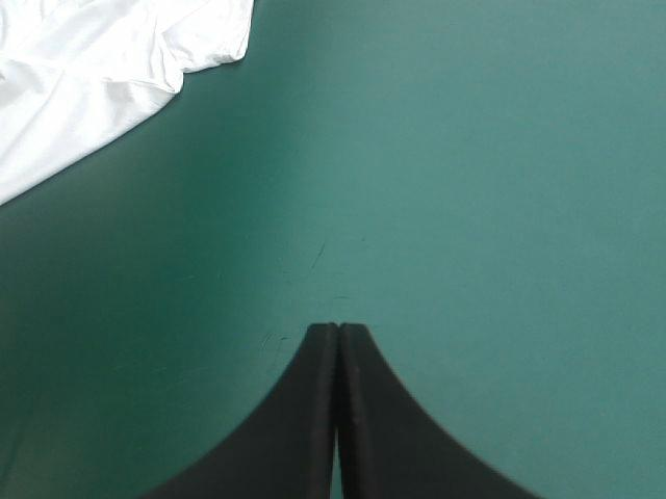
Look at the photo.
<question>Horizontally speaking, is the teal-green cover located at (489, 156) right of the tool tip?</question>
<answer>Yep.</answer>
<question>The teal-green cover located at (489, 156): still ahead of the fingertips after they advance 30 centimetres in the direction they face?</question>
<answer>Yep.</answer>
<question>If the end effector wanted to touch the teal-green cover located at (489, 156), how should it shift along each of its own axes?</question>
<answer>14.4 centimetres right, 3.7 centimetres down and 37.0 centimetres forward.</answer>
